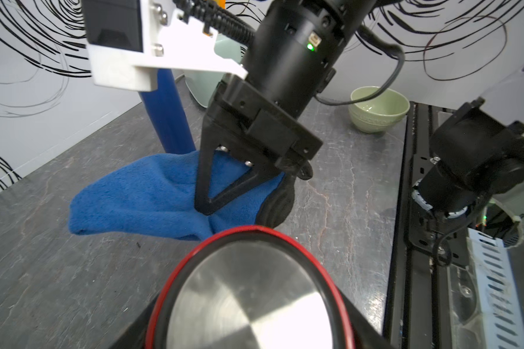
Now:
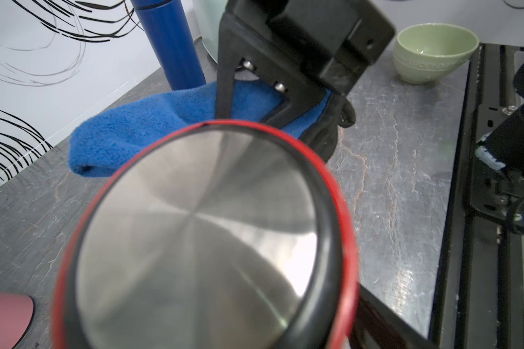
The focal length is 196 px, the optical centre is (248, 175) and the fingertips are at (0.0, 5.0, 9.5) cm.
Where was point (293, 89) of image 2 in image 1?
[258, 165]
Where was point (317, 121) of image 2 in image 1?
[277, 188]
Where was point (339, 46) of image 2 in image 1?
[286, 151]
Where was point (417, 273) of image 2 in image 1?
[370, 303]
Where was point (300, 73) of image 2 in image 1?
[263, 155]
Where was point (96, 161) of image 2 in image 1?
[95, 227]
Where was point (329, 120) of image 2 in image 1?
[286, 187]
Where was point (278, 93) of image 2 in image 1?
[247, 165]
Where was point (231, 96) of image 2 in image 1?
[211, 166]
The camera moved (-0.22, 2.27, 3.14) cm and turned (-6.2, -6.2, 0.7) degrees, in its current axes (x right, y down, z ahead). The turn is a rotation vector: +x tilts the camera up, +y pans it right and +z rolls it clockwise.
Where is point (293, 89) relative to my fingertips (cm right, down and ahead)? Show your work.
Match in image 1: (258, 165)
Lens distortion: small, but non-square pixels can throw off triangulation
Depth by eye ≈ 11.0 cm
Right of the camera ≈ 2.5 cm
Down from the camera ≈ -4.5 cm
From the fingertips = (right, down, depth) - fingertips = (2.5, -4.5, 11.0) - (0.0, 5.0, 9.5) = (2.5, -9.5, 1.5) cm
If I closed now, would that point be between the fingertips? no
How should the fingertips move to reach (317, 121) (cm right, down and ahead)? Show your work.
Match in image 1: (277, 188)
Lens distortion: small, but non-square pixels can throw off triangulation
Depth by eye ≈ 11.5 cm
Right of the camera ≈ 4.1 cm
Down from the camera ≈ -3.0 cm
From the fingertips = (right, down, depth) - fingertips = (4.1, -3.0, 11.5) - (0.0, 5.0, 9.5) = (4.1, -8.0, 2.0) cm
If I closed now, would that point be between the fingertips? no
